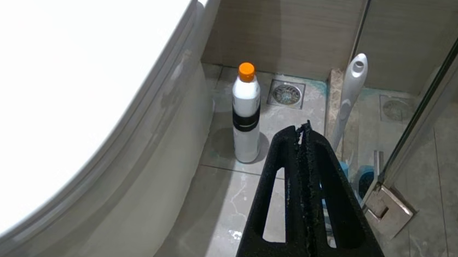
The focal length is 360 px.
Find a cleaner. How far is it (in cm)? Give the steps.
Pixel: (246, 114)
Edge pixels: (232, 113), (260, 112)
Span in the image = sqrt((260 - 232)**2 + (113 - 112)**2) = 28 px
Physical span ~ 5.9 cm
Depth = focal length * physical span / span in the image = 360 * 5.9 / 28 = 75.9 cm
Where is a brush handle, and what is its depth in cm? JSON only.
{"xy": [350, 94], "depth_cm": 49.3}
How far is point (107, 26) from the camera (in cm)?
47.2
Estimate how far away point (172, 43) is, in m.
0.480
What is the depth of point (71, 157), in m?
0.361
